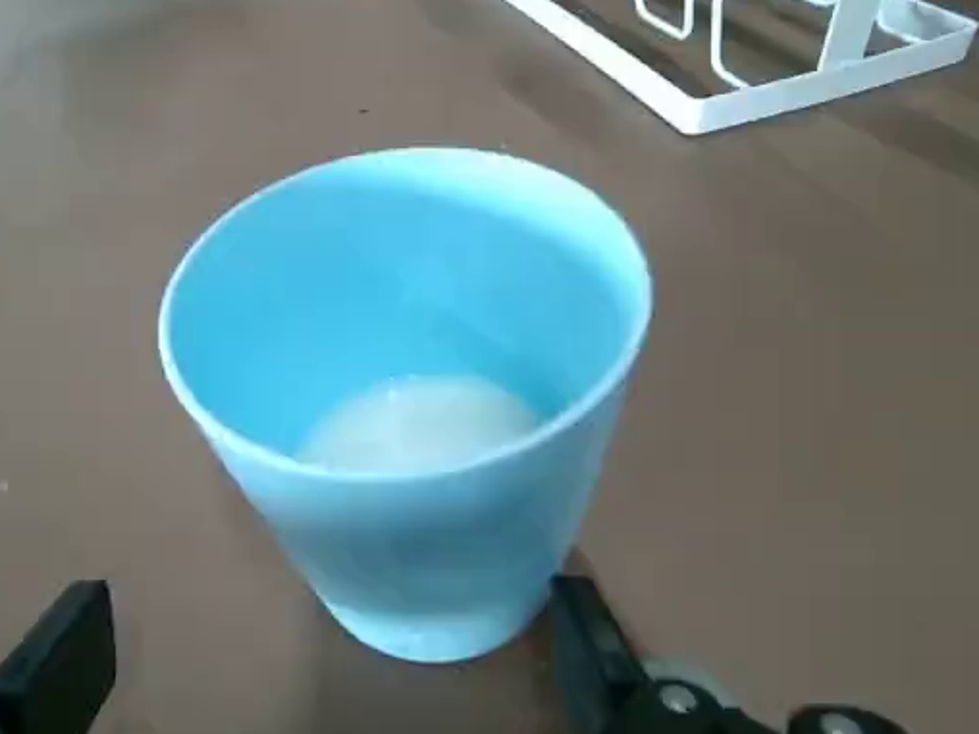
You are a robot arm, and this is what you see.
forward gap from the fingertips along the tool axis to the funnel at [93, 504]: No funnel visible.
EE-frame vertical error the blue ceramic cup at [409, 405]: Up 0.03 meters.
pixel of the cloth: Not visible.
